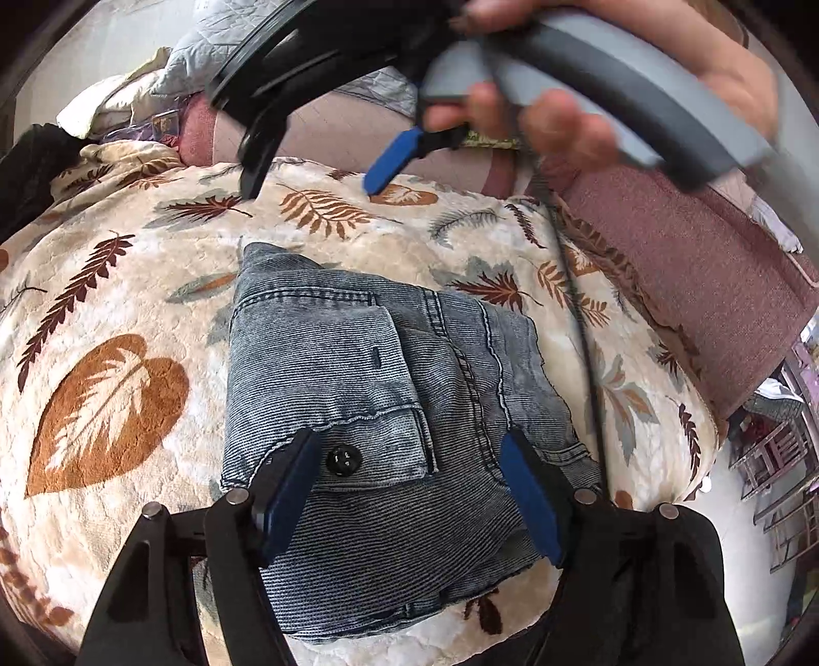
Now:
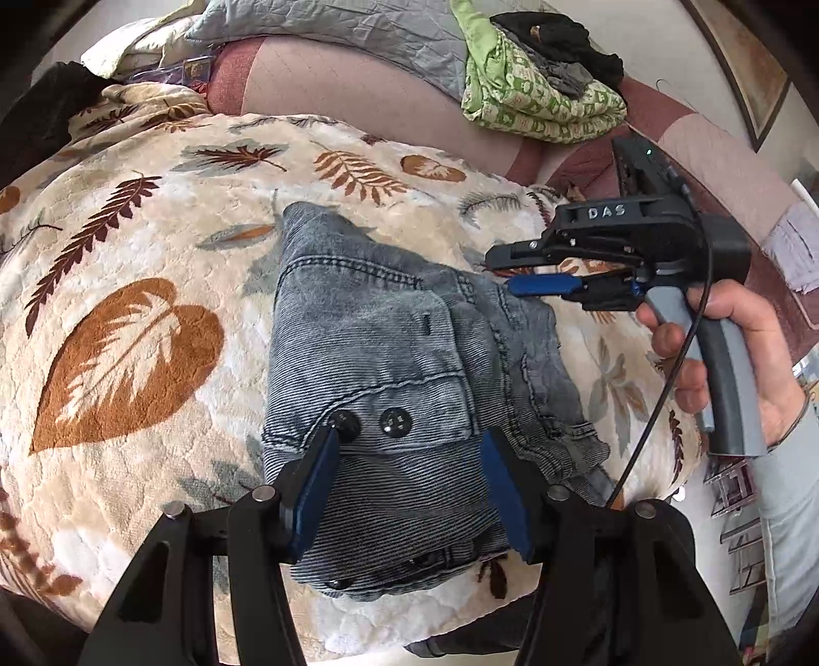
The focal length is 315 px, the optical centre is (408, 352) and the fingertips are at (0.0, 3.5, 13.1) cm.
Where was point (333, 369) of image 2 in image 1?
[275, 409]
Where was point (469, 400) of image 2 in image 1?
[425, 434]
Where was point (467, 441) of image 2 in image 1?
[425, 480]
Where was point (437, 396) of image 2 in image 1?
[389, 431]
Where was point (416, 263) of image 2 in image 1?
[372, 282]
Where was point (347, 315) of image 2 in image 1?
[291, 348]
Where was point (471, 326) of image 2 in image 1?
[431, 353]
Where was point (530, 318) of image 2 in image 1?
[507, 338]
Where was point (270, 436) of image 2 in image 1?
[224, 481]
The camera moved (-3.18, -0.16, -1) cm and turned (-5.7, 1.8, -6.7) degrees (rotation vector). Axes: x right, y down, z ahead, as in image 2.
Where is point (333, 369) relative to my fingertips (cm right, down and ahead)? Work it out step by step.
In image 1: (275, 409)
Lens distortion: too large to triangulate
Depth by eye ≈ 13.5 cm
Right of the camera = (x − centre x) × depth ÷ focal length = (333 − 408) × 13.5 ÷ 315 = -3.2 cm
Down from the camera = (y − centre y) × depth ÷ focal length = (369 − 352) × 13.5 ÷ 315 = 0.7 cm
From the fingertips = (right, down, depth) − fingertips = (-3.2, 0.7, 13.5) − (0.0, 3.5, 13.1) = (-3.2, -2.8, 0.4) cm
Between the fingers? no
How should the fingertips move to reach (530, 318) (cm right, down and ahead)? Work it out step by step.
In image 1: (507, 338)
Lens distortion: too large to triangulate
Depth by eye ≈ 23.7 cm
Right of the camera ≈ 9.7 cm
Down from the camera ≈ -2.7 cm
From the fingertips = (right, down, depth) − fingertips = (9.7, -2.7, 23.7) − (0.0, 3.5, 13.1) = (9.7, -6.2, 10.6) cm
Between the fingers? no
